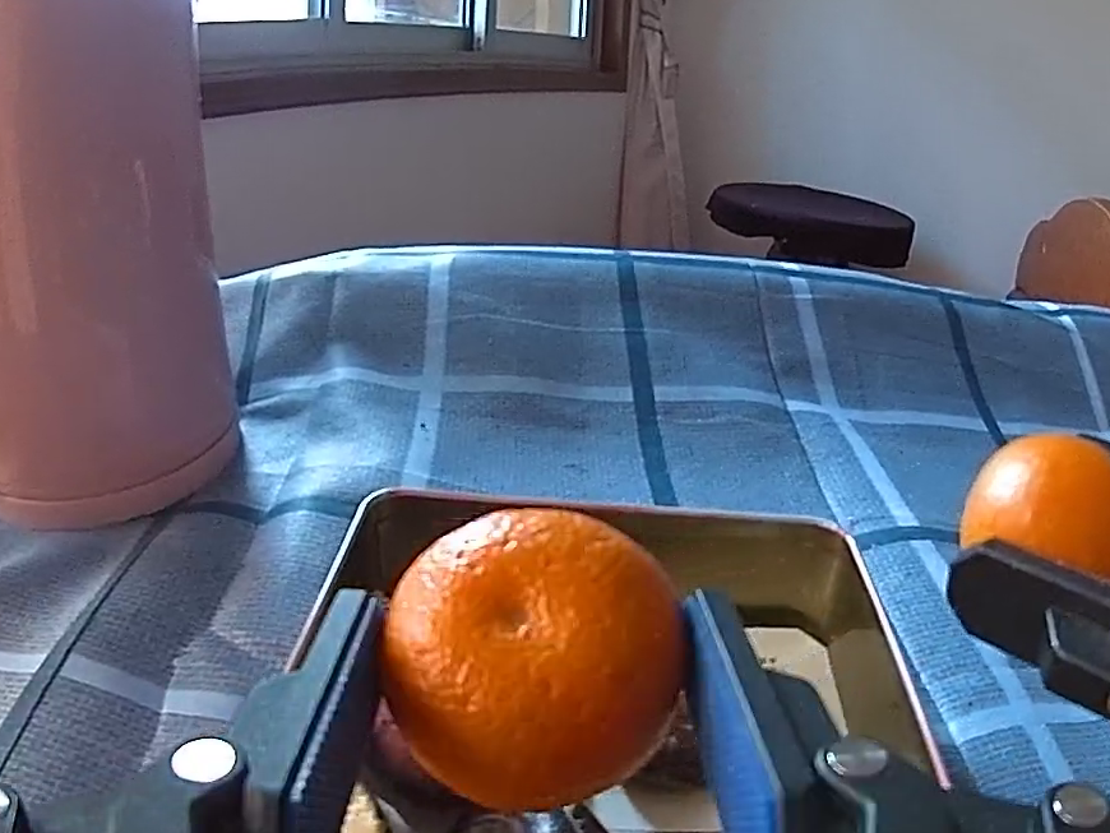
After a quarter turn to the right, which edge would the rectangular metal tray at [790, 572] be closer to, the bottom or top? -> bottom
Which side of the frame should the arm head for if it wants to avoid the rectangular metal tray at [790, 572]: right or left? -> left
